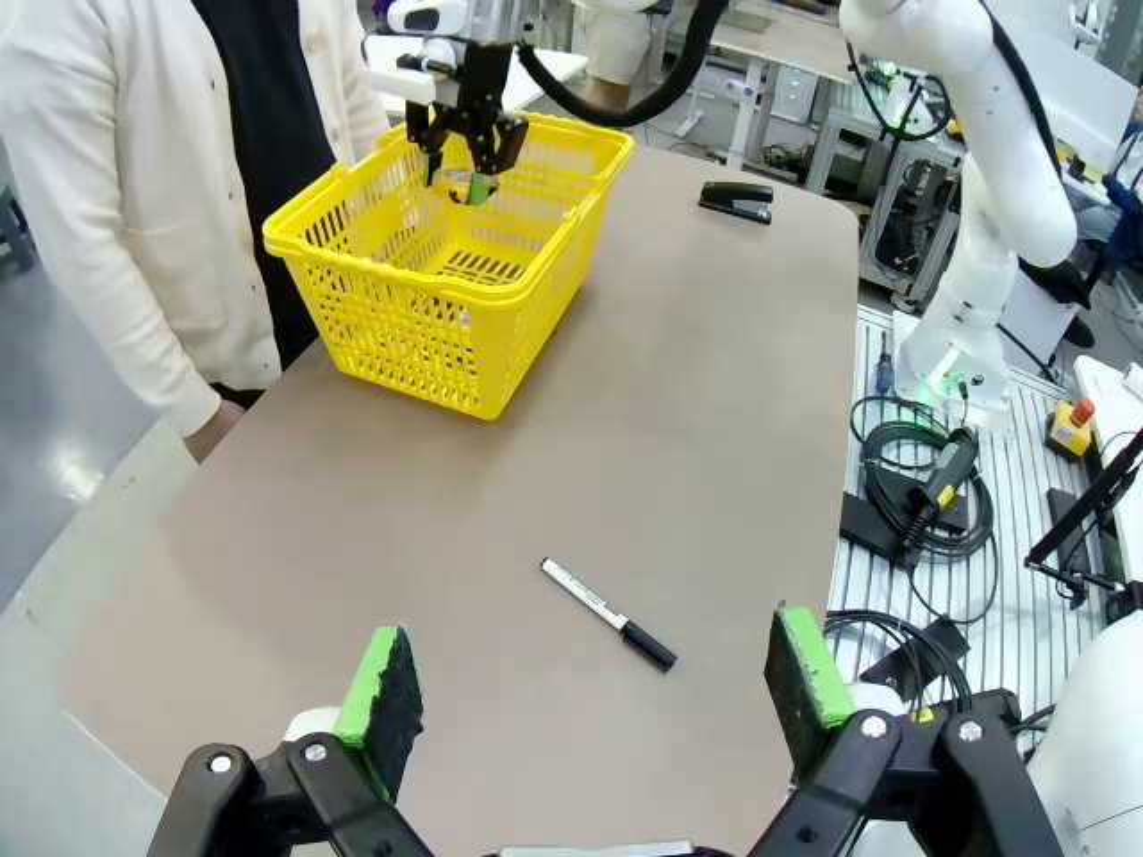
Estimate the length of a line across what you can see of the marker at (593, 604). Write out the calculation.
Actual size ≈ 13.6 cm
Edges: (542, 564), (671, 665)
Size in pixels = √((671 - 542)² + (665 - 564)²) = 164 px
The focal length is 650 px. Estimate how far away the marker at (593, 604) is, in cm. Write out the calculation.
Distance = focal length × actual size / size in pixels = 650 × 13.6 / 164 = 53.9 cm
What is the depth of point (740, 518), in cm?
58.4
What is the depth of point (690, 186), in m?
1.012
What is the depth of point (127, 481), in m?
1.598
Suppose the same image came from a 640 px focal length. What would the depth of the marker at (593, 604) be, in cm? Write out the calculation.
Distance = focal length × actual size / size in pixels = 640 × 13.6 / 164 = 53.1 cm
